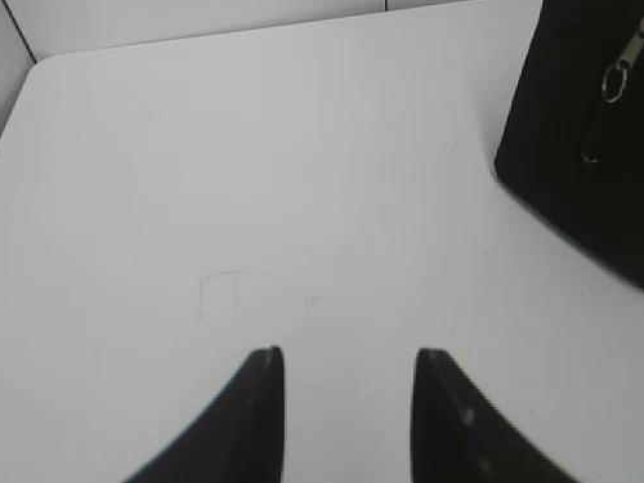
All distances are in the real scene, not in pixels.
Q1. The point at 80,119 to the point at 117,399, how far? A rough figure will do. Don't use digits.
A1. fourteen inches

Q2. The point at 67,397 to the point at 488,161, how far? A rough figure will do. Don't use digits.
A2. fourteen inches

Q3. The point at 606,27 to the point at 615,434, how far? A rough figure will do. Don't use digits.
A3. nine inches

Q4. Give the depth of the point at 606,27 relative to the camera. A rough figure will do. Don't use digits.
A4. fourteen inches

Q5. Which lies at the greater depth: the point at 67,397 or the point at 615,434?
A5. the point at 67,397

